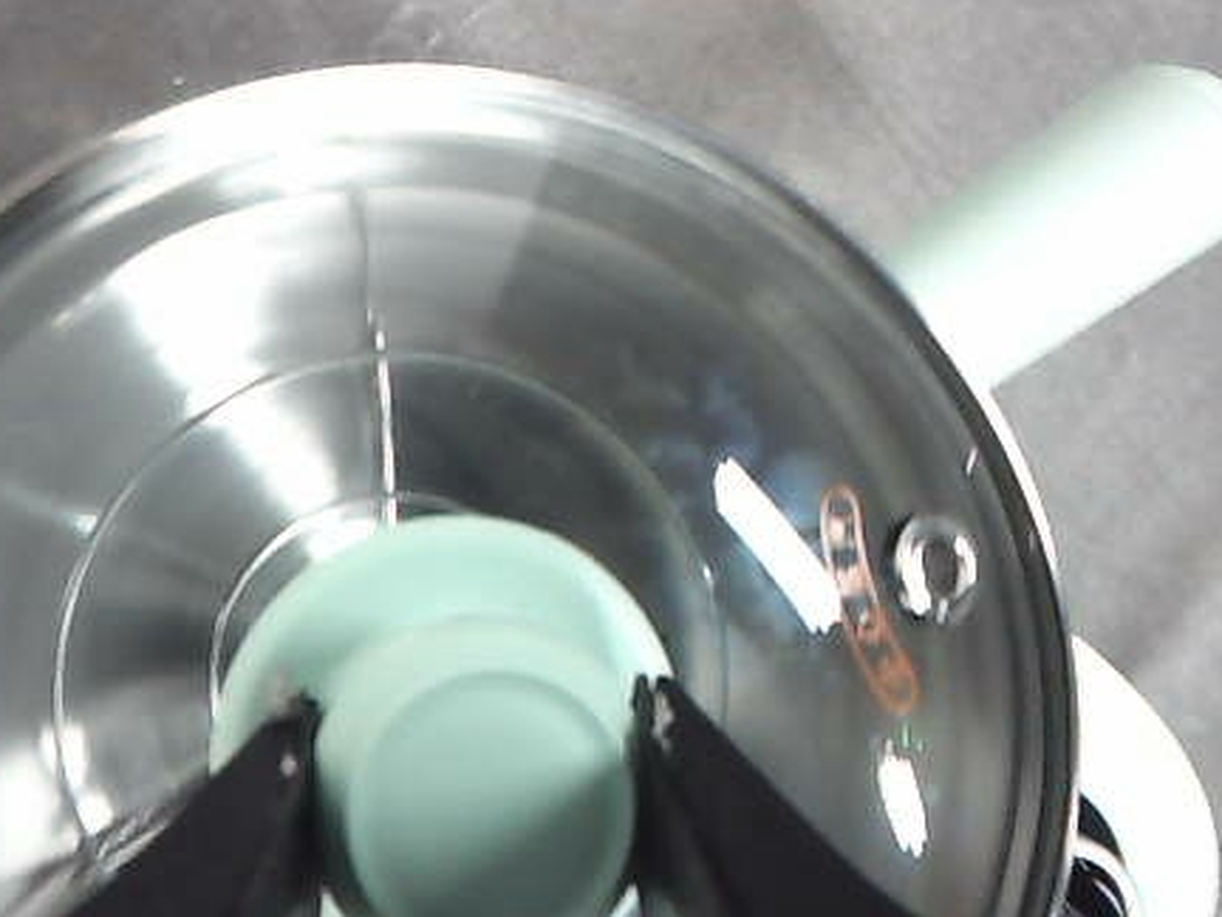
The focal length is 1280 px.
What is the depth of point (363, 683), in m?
0.108
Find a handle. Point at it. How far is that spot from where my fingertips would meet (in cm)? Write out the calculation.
Where the fingertips would meet: at (489, 731), depth ≈ 12.3 cm
Handle: at (1152, 168), depth ≈ 20.4 cm
Ahead = object depth - fingertip depth = 20.4 - 12.3 = 8.1 cm
Right of the fingertips ≈ 10.5 cm
Down from the fingertips ≈ -7.0 cm
Total distance = √(ahead² + right² + down²) = √(8.1² + 10.5² + (-7.0)²) = 15.0 cm
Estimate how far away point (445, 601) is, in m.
0.115
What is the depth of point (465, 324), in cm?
17.7
